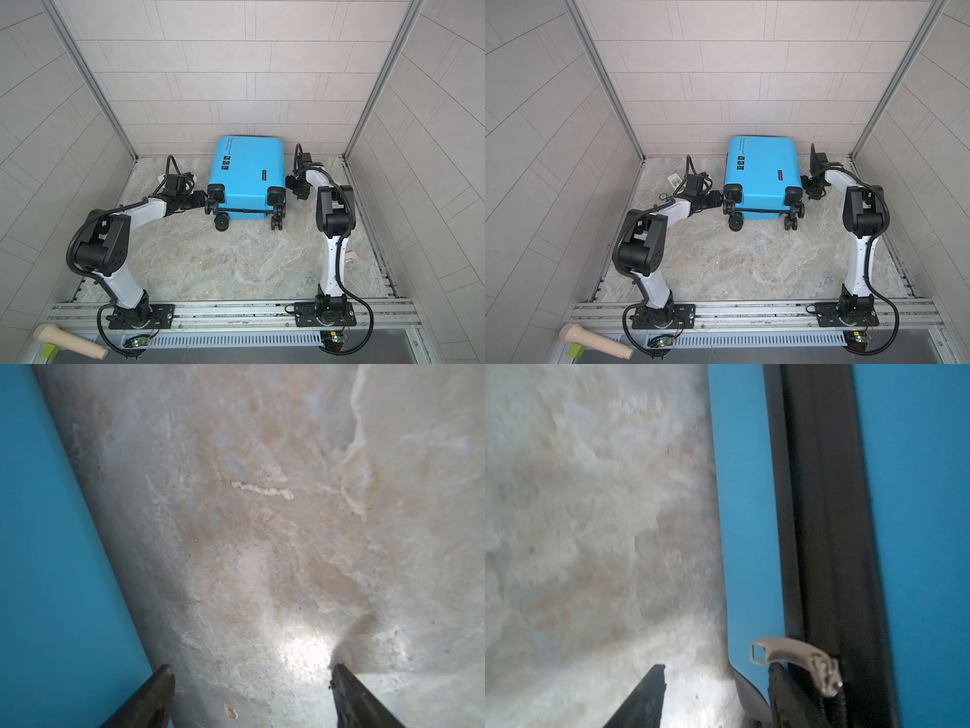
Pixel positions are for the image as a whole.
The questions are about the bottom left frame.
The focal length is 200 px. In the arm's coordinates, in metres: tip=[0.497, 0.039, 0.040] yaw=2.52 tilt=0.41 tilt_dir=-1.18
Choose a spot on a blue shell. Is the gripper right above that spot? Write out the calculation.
Blue shell: at (30, 552)
Going straight down, the gripper lands at: (257, 650)
Gap right in the picture ≈ -0.078 m
Gap up in the picture ≈ 0.055 m
Picture right, in the arm's axes = (cos(yaw), sin(yaw)) = (cos(2.52), sin(2.52)) = (-0.813, 0.582)
Picture up, in the arm's axes = (-sin(yaw), cos(yaw)) = (-0.582, -0.813)
Move = gap right × picture right + gap up × picture up = -0.078 × (-0.813, 0.582) + 0.055 × (-0.582, -0.813) = (0.031, -0.090) m
New position = tip + move = (0.497, 0.039) + (0.031, -0.090) = (0.528, -0.051) m
Distance to move = √(0.031² + (-0.090)²) = 0.095 m
Lined up (within 0.02 m)? 0.095 ≥ 0.02, so no
